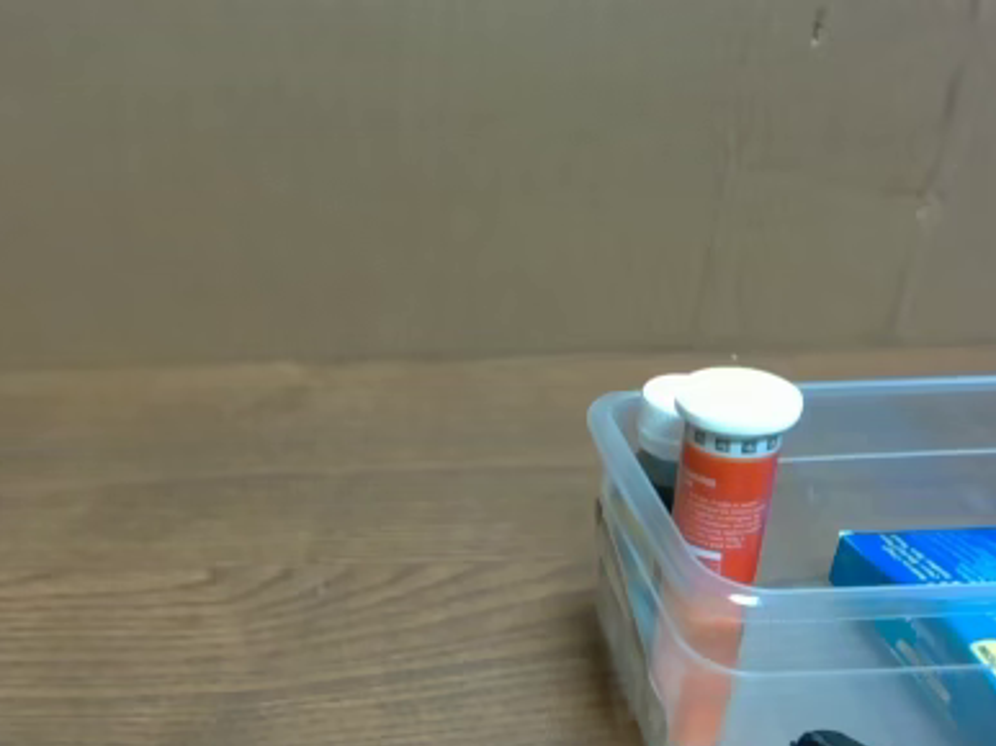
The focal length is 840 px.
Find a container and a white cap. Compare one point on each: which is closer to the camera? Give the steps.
Container: at (961, 451), depth ≈ 34.8 cm
White cap: at (745, 402), depth ≈ 23.7 cm
Depths: 23.7 < 34.8
Closer to the camera: white cap
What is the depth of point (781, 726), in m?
0.254
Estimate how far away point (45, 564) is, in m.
0.409
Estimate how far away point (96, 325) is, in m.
0.610
